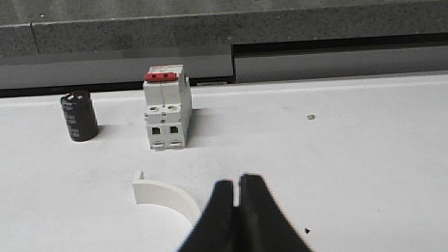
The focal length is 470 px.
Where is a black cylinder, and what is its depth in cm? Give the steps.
Pixel: (77, 105)
Edges: (73, 92), (86, 140)
Size in pixels = √((86 - 73)² + (140 - 92)²) = 50 px
Real size ≈ 5.2 cm
Distance from the camera = focal length × real size / size in pixels = 470 × 5.2 / 50 = 48.9 cm
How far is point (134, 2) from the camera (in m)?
0.61
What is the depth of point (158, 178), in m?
0.44
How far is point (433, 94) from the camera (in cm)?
53.5
